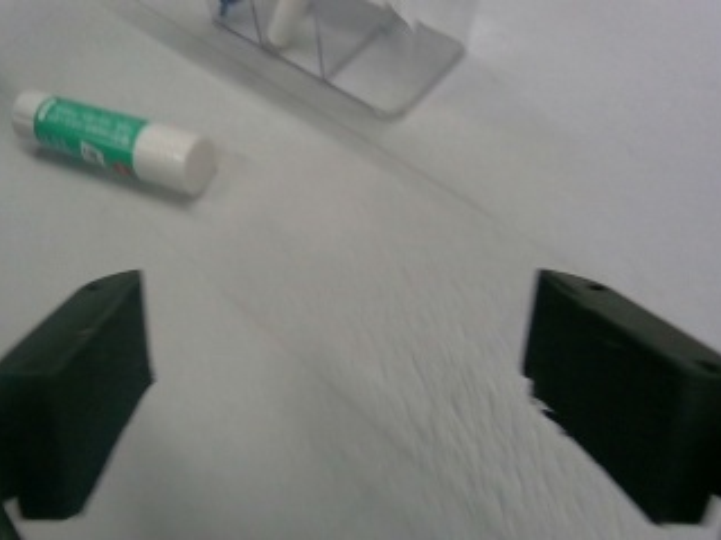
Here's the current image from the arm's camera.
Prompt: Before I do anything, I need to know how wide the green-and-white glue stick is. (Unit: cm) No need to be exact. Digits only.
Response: 2

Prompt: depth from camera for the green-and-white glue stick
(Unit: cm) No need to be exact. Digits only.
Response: 20

